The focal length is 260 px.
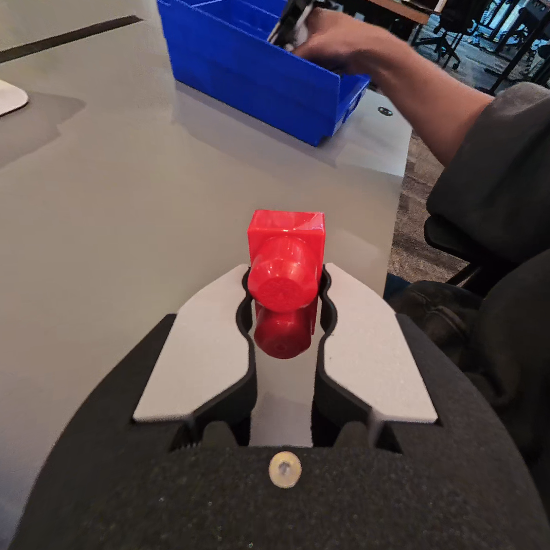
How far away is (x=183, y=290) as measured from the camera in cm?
25.1

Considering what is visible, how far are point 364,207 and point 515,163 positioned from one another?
180mm

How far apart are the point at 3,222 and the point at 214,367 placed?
0.303 m

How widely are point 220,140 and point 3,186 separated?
244mm

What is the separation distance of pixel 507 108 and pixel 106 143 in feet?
1.622

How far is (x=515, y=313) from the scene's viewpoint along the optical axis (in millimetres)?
278

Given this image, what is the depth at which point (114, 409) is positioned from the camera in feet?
0.210

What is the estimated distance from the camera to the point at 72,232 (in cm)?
26.5

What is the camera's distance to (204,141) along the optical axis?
1.256 ft

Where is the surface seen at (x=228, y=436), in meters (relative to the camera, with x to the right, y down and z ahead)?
(-0.010, 0.035, 0.056)

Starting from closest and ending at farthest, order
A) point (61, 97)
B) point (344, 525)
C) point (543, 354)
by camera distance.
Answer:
1. point (344, 525)
2. point (543, 354)
3. point (61, 97)

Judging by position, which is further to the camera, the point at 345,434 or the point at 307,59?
the point at 307,59

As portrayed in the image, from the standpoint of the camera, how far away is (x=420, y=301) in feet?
1.332

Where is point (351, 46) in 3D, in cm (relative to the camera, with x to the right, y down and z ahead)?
(10.8, -31.2, 37.2)

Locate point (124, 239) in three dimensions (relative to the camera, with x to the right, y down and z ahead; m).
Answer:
(-0.146, -0.034, 0.271)

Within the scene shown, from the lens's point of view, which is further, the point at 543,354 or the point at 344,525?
the point at 543,354

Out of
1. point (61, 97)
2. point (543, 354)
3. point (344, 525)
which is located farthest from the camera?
point (61, 97)

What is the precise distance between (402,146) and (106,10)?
2.059 feet

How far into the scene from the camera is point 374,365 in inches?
2.80

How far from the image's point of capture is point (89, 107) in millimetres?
376

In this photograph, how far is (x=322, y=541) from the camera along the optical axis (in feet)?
0.126

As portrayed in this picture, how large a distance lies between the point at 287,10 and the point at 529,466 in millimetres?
588
